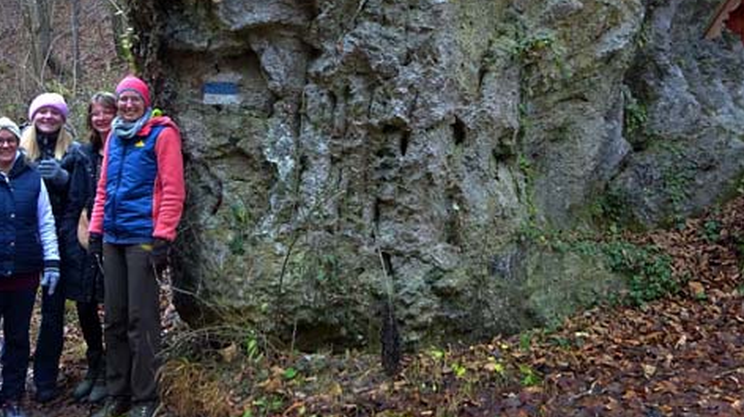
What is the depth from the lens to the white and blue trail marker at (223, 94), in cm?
537.9
